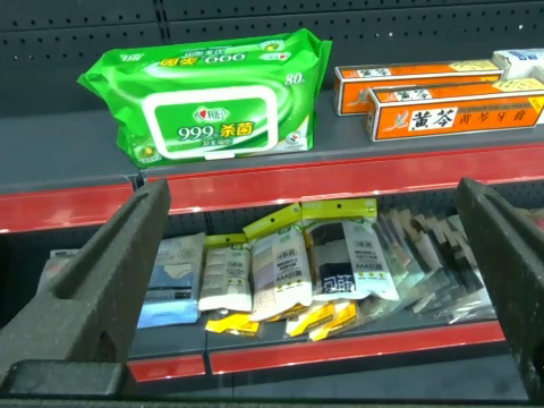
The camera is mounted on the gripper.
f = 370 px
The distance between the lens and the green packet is 31.6 centimeters.
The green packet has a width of 10.8 centimeters.
